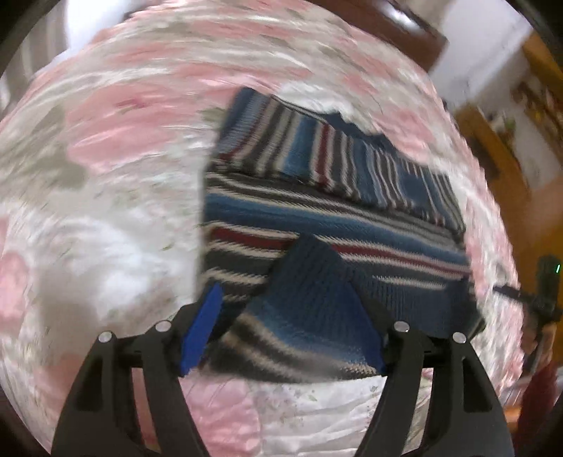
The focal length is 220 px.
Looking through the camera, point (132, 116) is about 20.0 centimetres away.
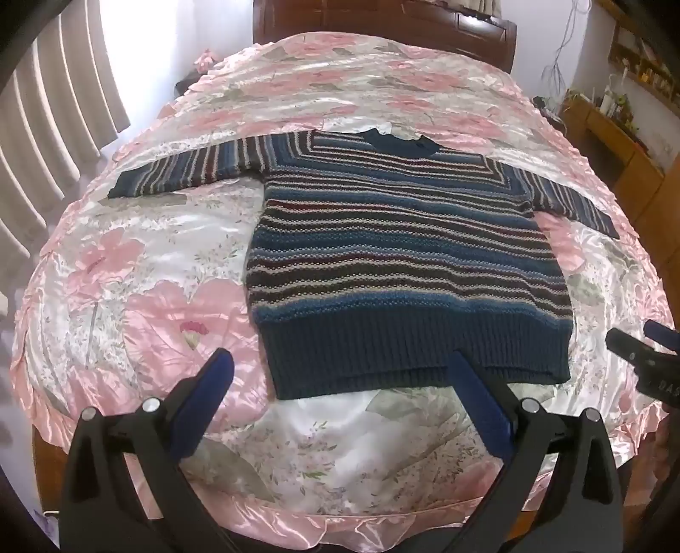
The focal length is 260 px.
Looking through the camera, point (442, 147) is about 53.3 centimetres away.
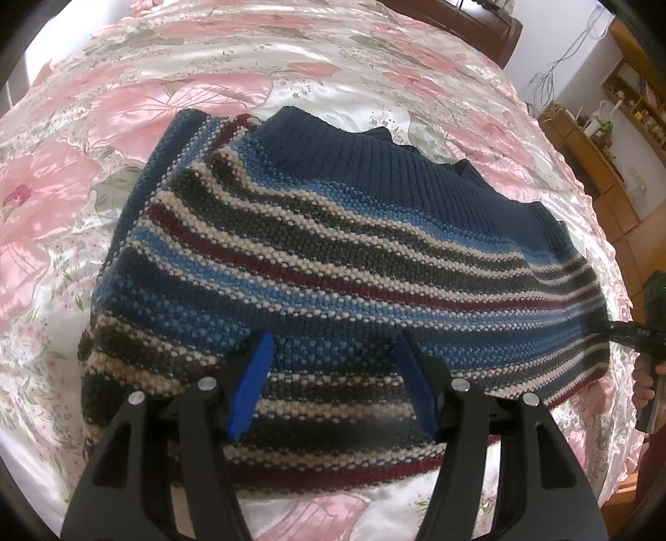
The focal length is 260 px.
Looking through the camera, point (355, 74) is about 31.3 centimetres away.
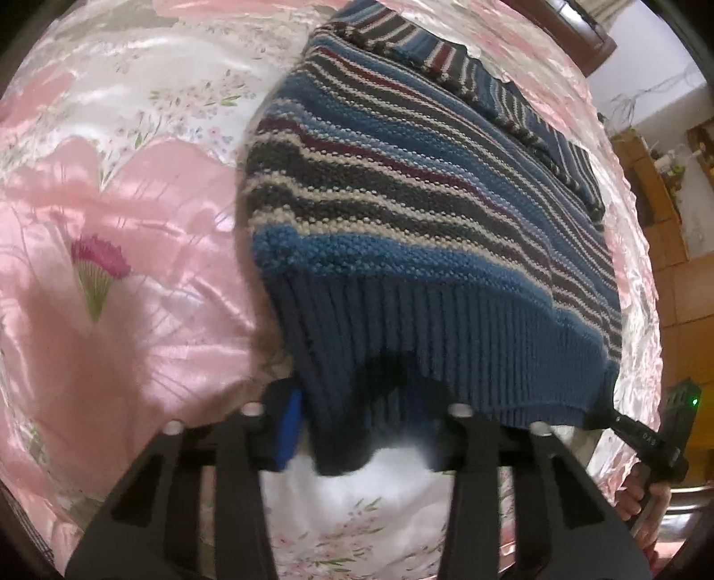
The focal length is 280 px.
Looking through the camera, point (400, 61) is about 20.4 centimetres away.
